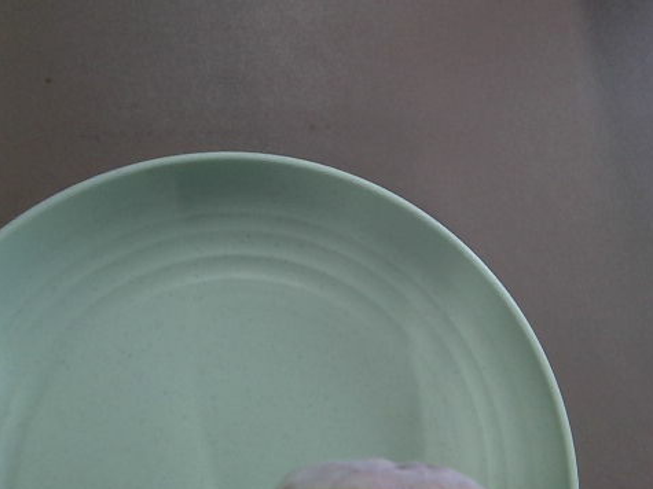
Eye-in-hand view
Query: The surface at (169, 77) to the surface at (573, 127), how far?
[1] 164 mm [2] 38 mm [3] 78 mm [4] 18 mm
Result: 1
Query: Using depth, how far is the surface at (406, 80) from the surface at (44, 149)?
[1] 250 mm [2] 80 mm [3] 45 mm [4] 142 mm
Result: 4
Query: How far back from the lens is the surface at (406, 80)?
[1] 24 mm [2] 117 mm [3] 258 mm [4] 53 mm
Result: 3
